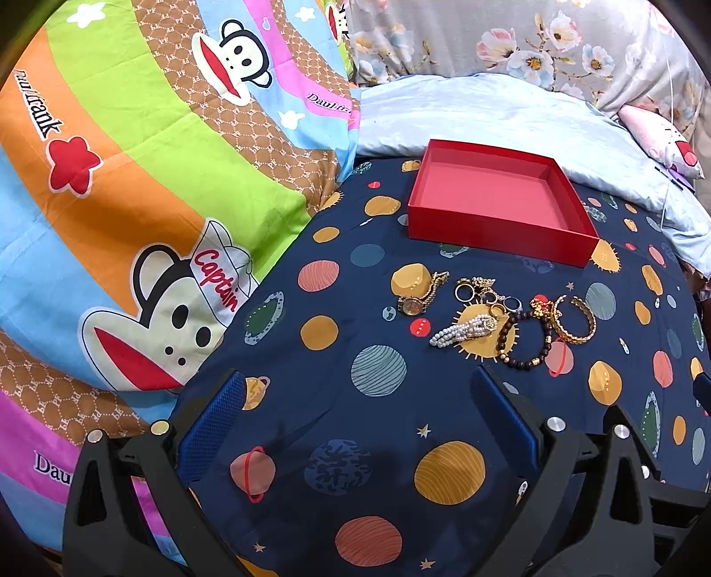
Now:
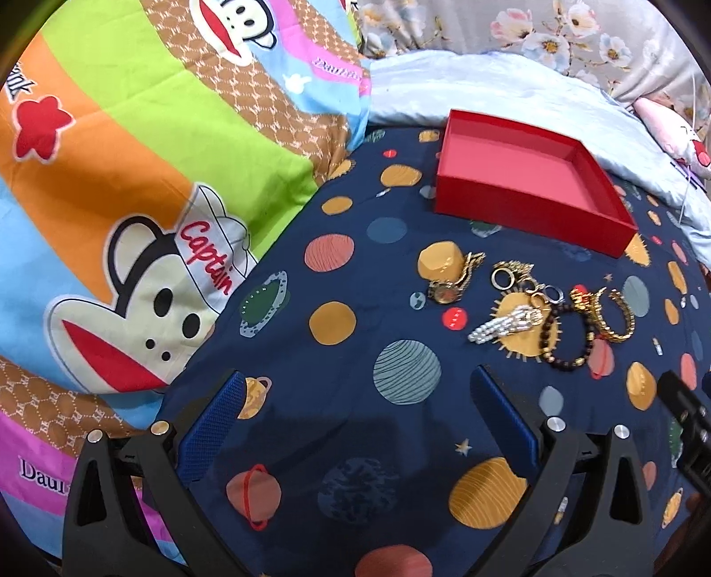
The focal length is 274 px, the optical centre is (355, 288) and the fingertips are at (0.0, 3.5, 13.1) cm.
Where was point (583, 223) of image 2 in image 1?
[547, 239]
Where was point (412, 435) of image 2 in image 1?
[381, 421]
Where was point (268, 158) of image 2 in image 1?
[267, 194]
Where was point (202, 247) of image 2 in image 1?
[213, 271]
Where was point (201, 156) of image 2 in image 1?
[210, 194]
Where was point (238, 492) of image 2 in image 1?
[240, 471]
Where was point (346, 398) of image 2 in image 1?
[329, 392]
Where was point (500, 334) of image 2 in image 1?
[458, 339]
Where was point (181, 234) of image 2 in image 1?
[195, 260]
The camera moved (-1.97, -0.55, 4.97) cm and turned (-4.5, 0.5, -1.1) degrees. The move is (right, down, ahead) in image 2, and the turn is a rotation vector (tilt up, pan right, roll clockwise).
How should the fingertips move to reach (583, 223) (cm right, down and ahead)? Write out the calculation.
Match in image 1: (547, 239)
Lens distortion: too large to triangulate
Estimated depth ≈ 20.1 cm
Right of the camera ≈ 23.2 cm
Down from the camera ≈ -6.6 cm
From the fingertips = (right, down, depth) − fingertips = (23.2, -6.6, 20.1) − (0.0, 3.5, 13.1) = (23.2, -10.1, 7.0) cm
Between the fingers? no
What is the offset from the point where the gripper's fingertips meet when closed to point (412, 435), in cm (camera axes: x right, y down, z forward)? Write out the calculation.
Match in image 1: (381, 421)
Lens distortion: too large to triangulate
Estimated depth ≈ 15.6 cm
Right of the camera ≈ 3.6 cm
Down from the camera ≈ 9.5 cm
From the fingertips = (right, down, depth) − fingertips = (3.6, 9.5, 15.6) − (0.0, 3.5, 13.1) = (3.6, 6.0, 2.5) cm
Between the fingers? no
